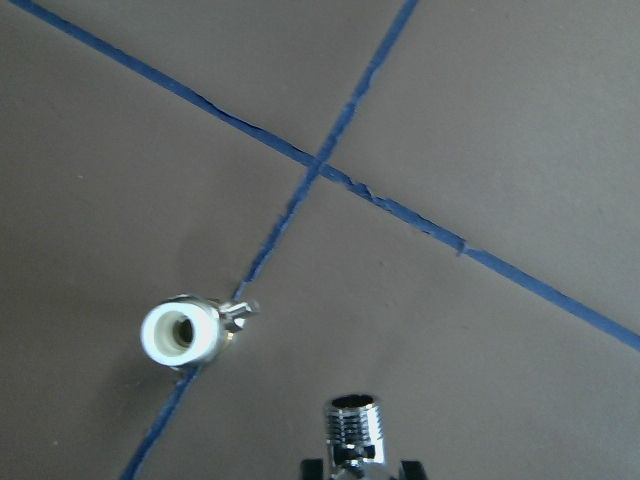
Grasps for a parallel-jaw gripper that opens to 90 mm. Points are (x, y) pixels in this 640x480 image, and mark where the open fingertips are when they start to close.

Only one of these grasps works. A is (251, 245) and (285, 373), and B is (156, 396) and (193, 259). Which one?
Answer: B

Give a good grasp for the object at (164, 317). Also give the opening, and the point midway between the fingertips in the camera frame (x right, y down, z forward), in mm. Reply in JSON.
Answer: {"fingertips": [[193, 282], [197, 380]], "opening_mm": 59, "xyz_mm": [-77, 56, 282]}

